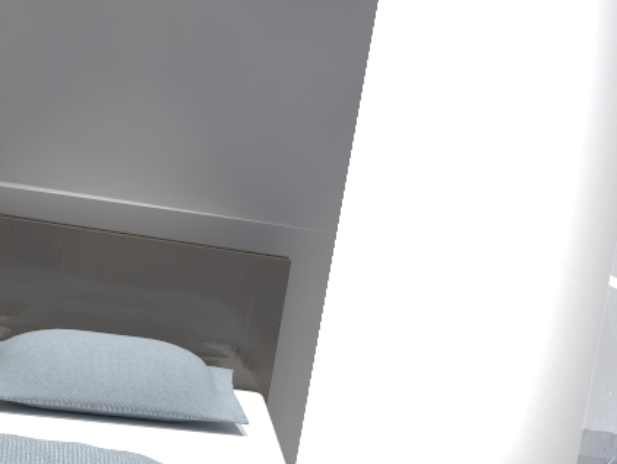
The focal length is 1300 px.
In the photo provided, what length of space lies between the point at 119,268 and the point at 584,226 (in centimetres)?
176

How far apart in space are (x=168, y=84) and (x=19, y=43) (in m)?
0.47

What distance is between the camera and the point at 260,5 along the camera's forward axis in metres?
4.08

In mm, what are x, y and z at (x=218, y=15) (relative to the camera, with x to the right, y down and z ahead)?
(-284, -682, 4070)

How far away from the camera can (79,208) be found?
4010 millimetres

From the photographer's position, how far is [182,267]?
3946mm

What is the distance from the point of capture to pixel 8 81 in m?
4.02

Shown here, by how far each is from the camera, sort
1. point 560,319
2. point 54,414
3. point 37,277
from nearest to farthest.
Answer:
point 54,414 < point 37,277 < point 560,319

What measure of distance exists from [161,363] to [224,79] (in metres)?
1.01

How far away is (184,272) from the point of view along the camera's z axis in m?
3.95

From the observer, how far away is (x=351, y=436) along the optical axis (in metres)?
5.26

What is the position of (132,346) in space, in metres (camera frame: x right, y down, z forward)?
(-0.48, 0.31, 3.60)

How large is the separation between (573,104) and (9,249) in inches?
89.8

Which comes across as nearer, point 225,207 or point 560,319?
point 225,207

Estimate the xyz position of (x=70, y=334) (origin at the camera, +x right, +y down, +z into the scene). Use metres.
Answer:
(-0.64, 0.27, 3.59)

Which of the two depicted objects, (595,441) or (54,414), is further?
(595,441)

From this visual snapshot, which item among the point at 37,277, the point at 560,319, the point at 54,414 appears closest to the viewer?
the point at 54,414

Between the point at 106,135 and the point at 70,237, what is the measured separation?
0.37 metres

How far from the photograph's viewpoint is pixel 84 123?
4068mm

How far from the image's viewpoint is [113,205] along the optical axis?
13.2ft

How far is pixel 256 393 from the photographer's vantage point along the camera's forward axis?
396cm

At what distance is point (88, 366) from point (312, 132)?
3.69ft
